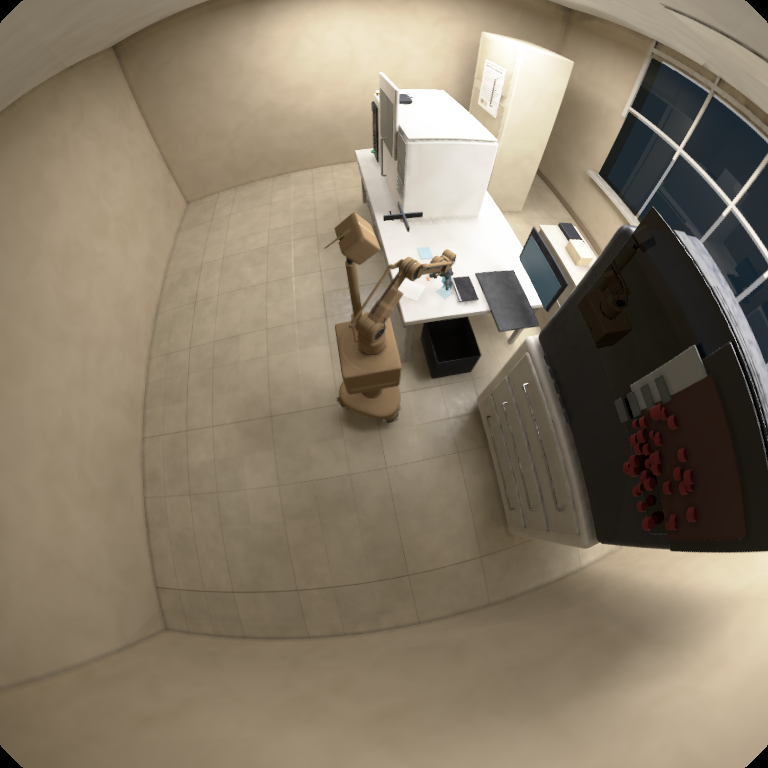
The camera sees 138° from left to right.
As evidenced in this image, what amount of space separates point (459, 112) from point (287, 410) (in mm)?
2978

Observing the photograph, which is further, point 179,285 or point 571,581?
point 179,285

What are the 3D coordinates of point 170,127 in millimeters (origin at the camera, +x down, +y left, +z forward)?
(-3438, 2861, 2566)

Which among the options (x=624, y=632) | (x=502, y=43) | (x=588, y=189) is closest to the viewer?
(x=624, y=632)

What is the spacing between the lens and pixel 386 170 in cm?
249.5

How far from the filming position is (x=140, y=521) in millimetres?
2175

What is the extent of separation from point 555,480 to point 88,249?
407.4 centimetres

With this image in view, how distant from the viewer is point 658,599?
1.050 metres

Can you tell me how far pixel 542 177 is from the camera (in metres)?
3.960

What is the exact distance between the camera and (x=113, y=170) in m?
1.980

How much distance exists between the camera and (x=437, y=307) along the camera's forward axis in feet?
6.941

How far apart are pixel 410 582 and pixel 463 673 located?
100.8cm

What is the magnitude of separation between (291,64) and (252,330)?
3.412 meters

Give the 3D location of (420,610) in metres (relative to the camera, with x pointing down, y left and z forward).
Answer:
(1.793, -0.289, 2.064)

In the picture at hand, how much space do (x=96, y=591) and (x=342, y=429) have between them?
254.2 cm

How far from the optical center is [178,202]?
140.43 inches

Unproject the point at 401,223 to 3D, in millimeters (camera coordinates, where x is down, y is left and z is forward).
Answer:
(-1342, -146, 2425)

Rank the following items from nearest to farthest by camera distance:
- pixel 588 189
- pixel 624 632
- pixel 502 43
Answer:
1. pixel 624 632
2. pixel 502 43
3. pixel 588 189

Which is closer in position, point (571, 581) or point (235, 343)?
point (571, 581)

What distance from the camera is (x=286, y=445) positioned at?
255.0cm

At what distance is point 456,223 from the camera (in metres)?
2.435

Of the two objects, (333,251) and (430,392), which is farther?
(333,251)

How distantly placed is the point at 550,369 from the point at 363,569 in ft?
6.455
